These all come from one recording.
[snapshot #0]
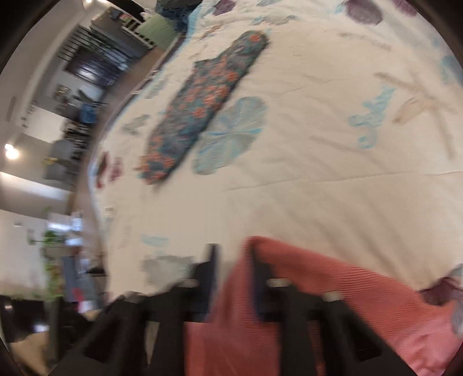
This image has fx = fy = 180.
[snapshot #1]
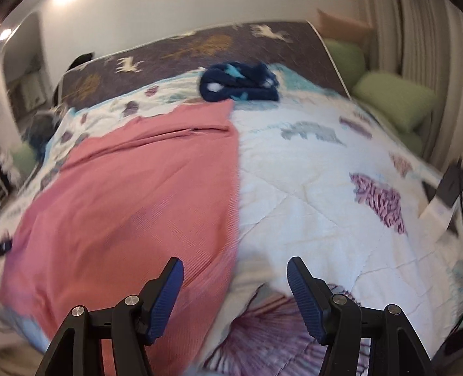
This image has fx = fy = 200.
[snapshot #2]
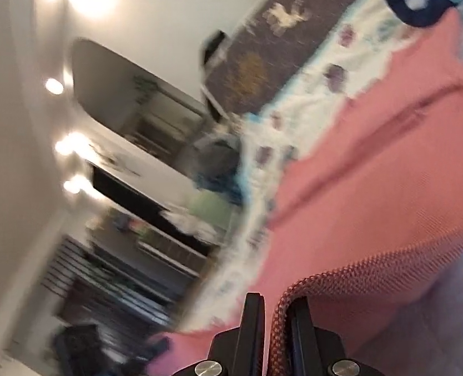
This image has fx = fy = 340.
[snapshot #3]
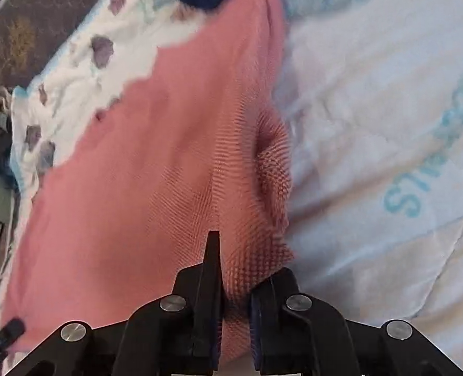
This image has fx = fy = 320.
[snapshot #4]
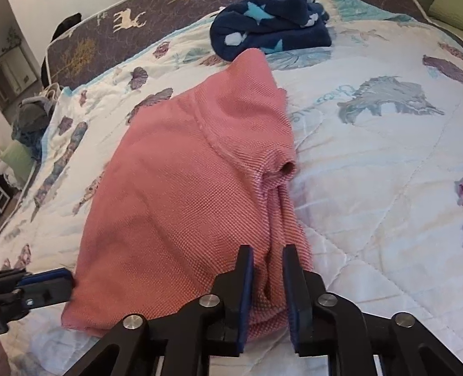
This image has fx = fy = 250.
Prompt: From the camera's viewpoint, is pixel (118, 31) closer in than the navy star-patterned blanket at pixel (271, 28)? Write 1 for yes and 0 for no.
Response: 0

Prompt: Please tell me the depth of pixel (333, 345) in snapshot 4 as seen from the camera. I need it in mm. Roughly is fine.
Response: About 57mm

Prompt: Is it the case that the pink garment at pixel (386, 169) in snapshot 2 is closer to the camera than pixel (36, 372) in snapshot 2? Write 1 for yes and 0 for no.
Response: 1

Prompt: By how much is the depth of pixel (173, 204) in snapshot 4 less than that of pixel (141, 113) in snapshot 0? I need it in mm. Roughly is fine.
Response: 322mm

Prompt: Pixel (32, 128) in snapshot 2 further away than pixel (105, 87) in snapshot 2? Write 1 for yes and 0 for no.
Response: 0

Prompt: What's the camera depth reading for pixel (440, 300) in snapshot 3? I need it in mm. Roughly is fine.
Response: About 86mm

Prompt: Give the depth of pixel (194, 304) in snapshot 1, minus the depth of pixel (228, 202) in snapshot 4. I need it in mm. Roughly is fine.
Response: -34mm

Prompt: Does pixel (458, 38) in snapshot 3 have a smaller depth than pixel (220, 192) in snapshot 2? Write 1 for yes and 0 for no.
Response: 1

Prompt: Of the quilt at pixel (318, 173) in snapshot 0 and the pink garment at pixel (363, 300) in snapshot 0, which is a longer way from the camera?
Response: The quilt

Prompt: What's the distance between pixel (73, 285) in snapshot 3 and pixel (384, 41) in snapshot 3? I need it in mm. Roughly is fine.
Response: About 269mm

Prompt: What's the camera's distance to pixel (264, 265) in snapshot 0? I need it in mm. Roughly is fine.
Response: About 94mm

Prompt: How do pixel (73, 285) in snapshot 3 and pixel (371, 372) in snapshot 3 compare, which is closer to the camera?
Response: Pixel (371, 372) in snapshot 3

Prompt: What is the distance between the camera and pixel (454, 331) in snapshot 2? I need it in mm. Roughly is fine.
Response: About 136mm

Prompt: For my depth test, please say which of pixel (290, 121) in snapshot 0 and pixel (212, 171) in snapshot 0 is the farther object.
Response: Pixel (212, 171) in snapshot 0

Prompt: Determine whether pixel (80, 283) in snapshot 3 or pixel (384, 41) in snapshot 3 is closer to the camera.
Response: Pixel (384, 41) in snapshot 3

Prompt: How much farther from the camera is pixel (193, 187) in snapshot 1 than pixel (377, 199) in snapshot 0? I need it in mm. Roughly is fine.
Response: 116mm

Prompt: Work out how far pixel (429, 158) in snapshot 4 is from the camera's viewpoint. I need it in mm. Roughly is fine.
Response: About 145mm

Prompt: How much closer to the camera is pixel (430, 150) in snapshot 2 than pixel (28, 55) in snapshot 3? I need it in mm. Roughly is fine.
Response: 837mm

